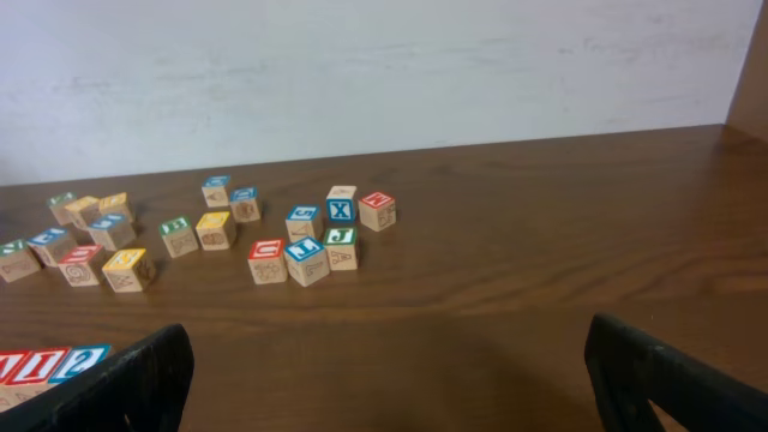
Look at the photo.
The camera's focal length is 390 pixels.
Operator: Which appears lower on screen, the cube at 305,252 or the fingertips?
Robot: the fingertips
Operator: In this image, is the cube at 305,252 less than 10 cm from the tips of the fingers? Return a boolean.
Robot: false
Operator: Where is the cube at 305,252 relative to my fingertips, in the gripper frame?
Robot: left by 7.0 cm, down by 10.9 cm and forward by 23.9 cm
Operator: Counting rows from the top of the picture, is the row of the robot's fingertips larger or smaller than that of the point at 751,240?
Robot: larger
